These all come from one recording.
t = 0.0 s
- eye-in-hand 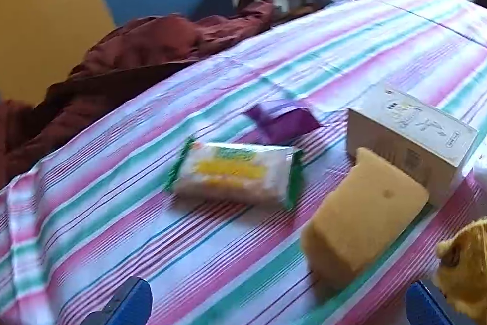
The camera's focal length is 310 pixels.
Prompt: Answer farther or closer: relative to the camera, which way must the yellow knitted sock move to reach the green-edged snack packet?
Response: Farther.

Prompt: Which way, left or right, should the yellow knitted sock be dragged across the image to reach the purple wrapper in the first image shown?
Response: Left.

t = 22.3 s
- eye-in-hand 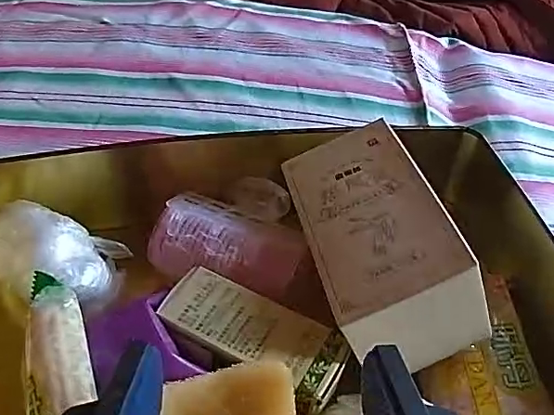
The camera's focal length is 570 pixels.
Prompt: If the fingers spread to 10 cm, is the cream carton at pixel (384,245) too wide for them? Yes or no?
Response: No.

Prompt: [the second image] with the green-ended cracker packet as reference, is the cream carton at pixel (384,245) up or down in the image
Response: Up.

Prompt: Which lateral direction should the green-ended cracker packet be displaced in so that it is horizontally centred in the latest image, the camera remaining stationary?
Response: Right.

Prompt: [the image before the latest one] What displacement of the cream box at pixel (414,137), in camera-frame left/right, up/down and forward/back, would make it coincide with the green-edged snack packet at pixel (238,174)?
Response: Left 12.8 cm, then down 2.6 cm, then forward 3.8 cm.

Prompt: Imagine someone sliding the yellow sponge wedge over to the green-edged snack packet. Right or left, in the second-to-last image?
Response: Left.

